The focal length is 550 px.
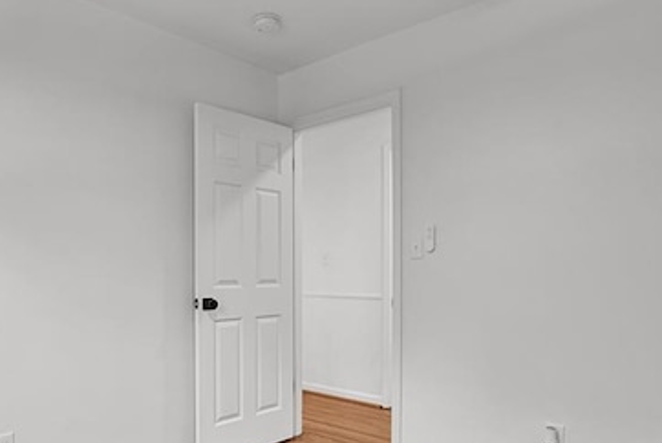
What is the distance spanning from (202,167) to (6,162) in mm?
1020

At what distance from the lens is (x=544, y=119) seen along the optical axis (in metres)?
2.72

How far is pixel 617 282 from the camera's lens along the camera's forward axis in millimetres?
2465

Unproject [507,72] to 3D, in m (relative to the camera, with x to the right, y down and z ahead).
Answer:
(0.82, -0.69, 2.84)

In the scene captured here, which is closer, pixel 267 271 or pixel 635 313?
pixel 635 313

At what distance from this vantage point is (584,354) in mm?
2518

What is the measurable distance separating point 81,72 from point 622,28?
7.93ft

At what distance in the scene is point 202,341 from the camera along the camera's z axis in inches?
117

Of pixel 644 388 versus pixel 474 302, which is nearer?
pixel 644 388

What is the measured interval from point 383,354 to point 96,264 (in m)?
2.62

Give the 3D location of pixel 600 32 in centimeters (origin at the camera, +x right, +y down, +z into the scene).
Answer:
(113, -79, 260)

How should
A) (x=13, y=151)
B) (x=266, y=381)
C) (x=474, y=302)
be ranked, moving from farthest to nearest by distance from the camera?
(x=266, y=381) > (x=474, y=302) > (x=13, y=151)

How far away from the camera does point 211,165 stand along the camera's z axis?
313 centimetres

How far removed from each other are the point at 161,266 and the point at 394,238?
1297 millimetres

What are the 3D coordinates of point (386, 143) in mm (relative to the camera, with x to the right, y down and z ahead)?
(440, -624, 4769)

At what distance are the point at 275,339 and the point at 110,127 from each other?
62.9 inches

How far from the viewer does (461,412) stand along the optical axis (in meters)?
2.83

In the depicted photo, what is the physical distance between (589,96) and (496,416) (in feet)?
4.99

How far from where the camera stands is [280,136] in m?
3.60

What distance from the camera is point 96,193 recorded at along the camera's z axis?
2667 millimetres

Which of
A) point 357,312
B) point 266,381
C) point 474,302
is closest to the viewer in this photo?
point 474,302

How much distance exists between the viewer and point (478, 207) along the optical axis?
287 cm

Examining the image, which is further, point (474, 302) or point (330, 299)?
point (330, 299)
